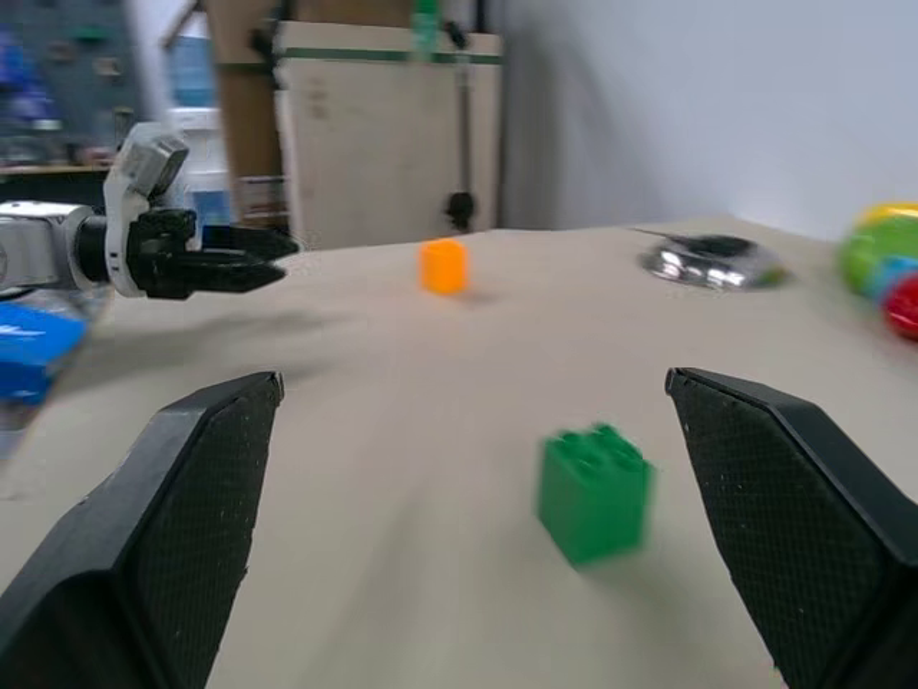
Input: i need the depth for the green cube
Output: Maybe 213 millimeters.
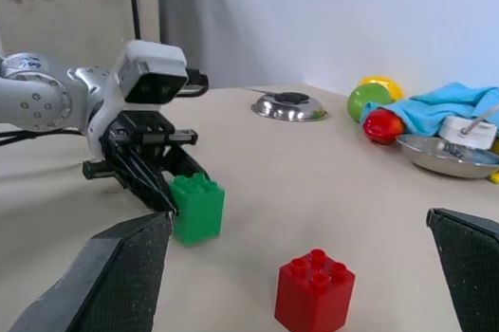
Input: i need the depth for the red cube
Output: Maybe 205 millimeters.
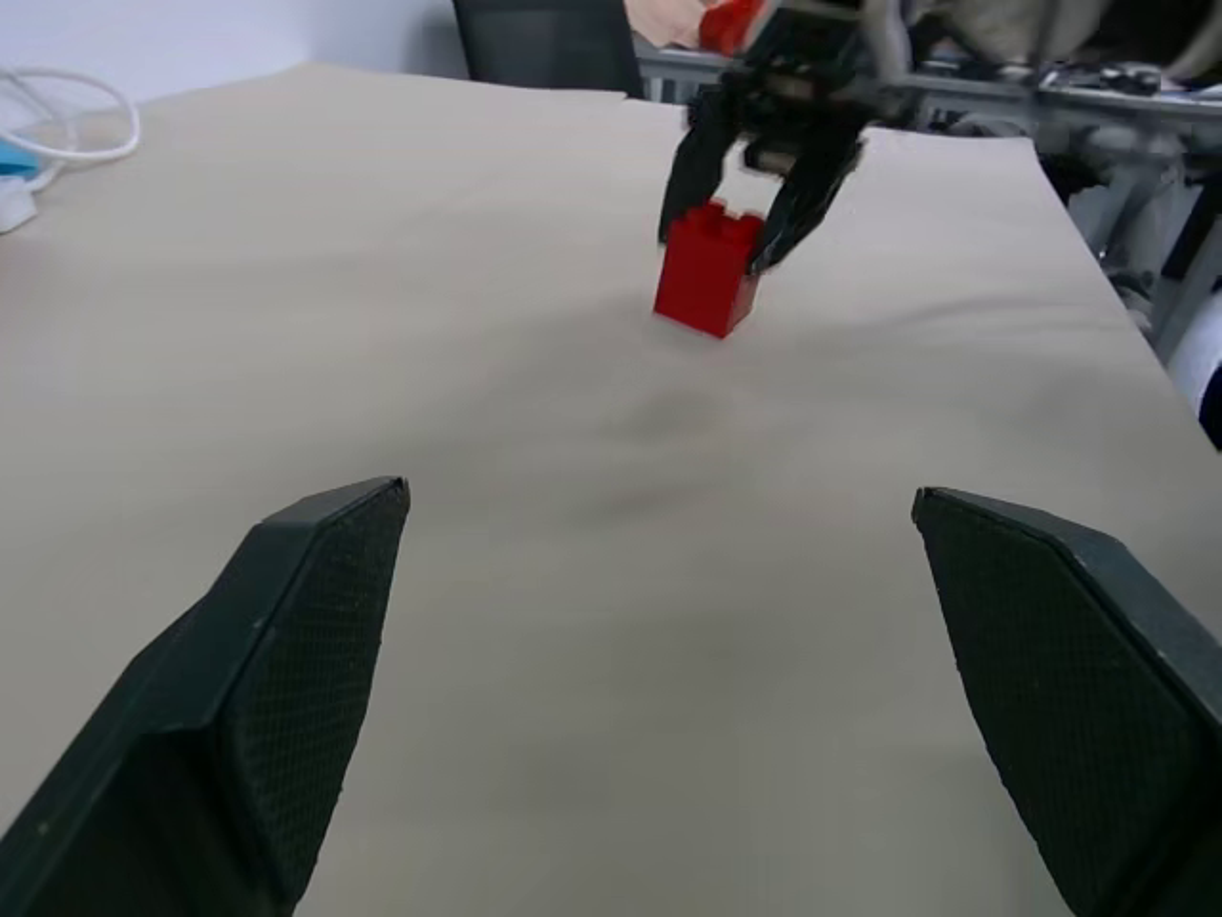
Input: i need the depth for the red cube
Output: Maybe 342 millimeters.
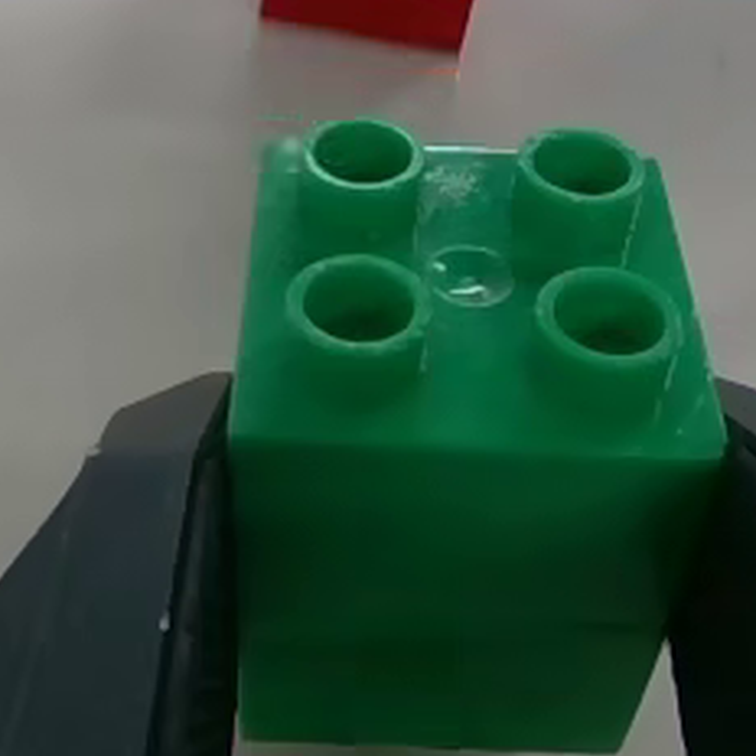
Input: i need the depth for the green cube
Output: Maybe 82 millimeters.
